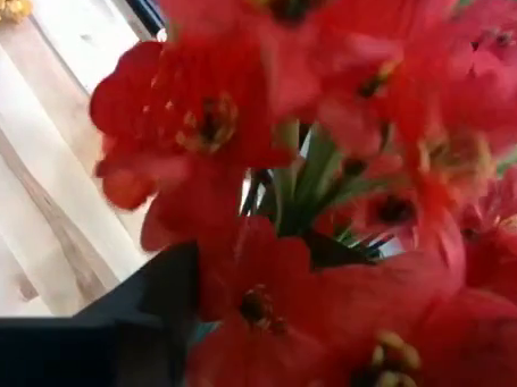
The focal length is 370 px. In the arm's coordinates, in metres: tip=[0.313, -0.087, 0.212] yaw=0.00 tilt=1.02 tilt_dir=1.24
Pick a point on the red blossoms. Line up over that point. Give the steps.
Red blossoms: at (351, 126)
Where the gripper would land: (257, 242)
Gap right in the picture: about -0.005 m (measured in the arm's xy plane; from this camera angle, the point appears right of the landing spot)
Gap up in the picture: about 0.008 m
Picture right, in the arm's axes = (cos(yaw), sin(yaw)) = (cos(0.00), sin(0.00)) = (1.000, 0.000)
Picture up, in the arm's axes = (-sin(yaw), cos(yaw)) = (0.000, 1.000)
Move = gap right * picture right + gap up * picture up = -0.005 * (1.000, 0.000) + 0.008 * (0.000, 1.000) = (-0.005, 0.008) m
New position = tip + move = (0.313, -0.087) + (-0.005, 0.008) = (0.308, -0.079) m
Distance to move = sqrt((-0.005)^2 + 0.008^2) = 0.009 m
Lined up to begin with (within 0.02 m)? 0.009 < 0.02, so yes
